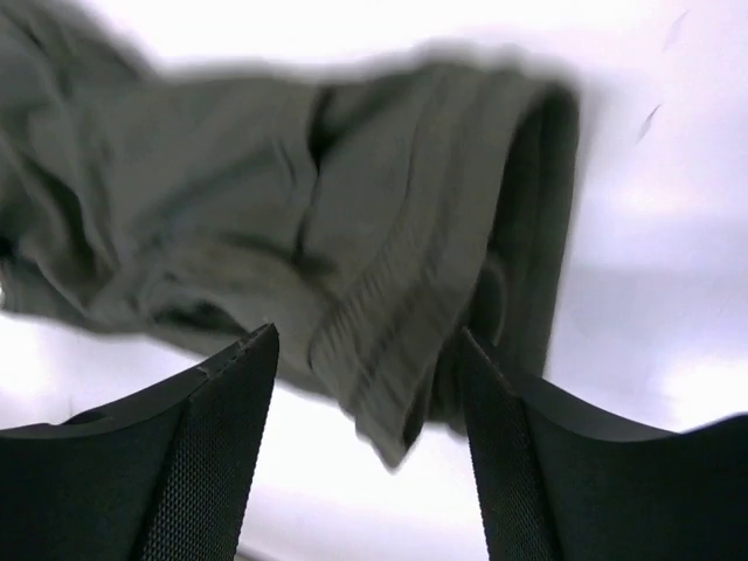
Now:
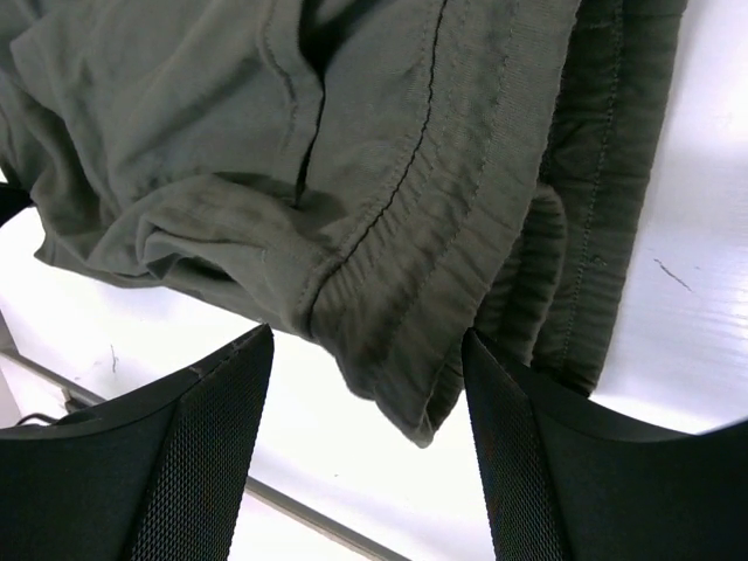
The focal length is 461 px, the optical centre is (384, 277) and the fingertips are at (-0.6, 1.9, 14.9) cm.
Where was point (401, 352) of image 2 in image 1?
[387, 375]
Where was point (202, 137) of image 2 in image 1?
[209, 206]
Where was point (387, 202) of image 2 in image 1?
[374, 261]
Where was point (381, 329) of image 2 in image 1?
[370, 359]
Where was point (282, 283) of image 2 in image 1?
[287, 322]
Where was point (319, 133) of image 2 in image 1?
[314, 209]
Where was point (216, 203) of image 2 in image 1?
[228, 258]
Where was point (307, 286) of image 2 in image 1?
[309, 325]
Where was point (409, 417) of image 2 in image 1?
[391, 427]
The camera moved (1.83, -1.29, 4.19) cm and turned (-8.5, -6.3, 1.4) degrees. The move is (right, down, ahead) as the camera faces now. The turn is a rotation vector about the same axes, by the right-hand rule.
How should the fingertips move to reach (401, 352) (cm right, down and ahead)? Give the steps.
Match in image 1: (387, 375)
Lens distortion: small
Corrected for the turn = (387, 375) rotated by (8.5, 6.3, -1.4) degrees = (439, 305)
Disparity in y = 305 - 352 = -47 px
Pixels from centre = 305 - 277 = 28 px
Depth = (focal length · move down - pixels from centre · move ahead) / disparity = (461 · (-1.29) - 28 · 4.19) / (-47) = (-594.69 - 117.32) / (-47) = -712.01 / (-47) = 15.1 cm
Right of the camera = (x - centre x) · depth / focal length = (401 - 384) · 15.1 / 461 = 0.6 cm
Down from the camera = (y - centre y) · depth / focal length = (352 - 277) · 15.1 / 461 = 2.5 cm
From the fingertips = (right, down, depth) - fingertips = (0.6, 2.5, 15.1) - (-0.6, 1.9, 14.9) = (1.2, 0.6, 0.2) cm
Is that point where the fingertips would close? yes
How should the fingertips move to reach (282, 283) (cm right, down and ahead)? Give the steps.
Match in image 1: (287, 322)
Lens distortion: small
Corrected for the turn = (287, 322) rotated by (8.5, 6.3, -1.4) degrees = (340, 255)
Disparity in x = 340 - 282 = 58 px
Pixels from centre = 340 - 384 = -44 px
Depth = (focal length · move right - pixels from centre · move ahead) / disparity = (461 · 1.83 - (-44) · 4.19) / 58 = (843.63 - (-184.36)) / 58 = 1027.99 / 58 = 17.7 cm
Right of the camera = (x - centre x) · depth / focal length = (282 - 384) · 17.7 / 461 = -3.9 cm
Down from the camera = (y - centre y) · depth / focal length = (283 - 277) · 17.7 / 461 = 0.2 cm
From the fingertips = (right, down, depth) - fingertips = (-3.9, 0.2, 17.7) - (-0.6, 1.9, 14.9) = (-3.3, -1.7, 2.8) cm
Is that point where the fingertips would close? no
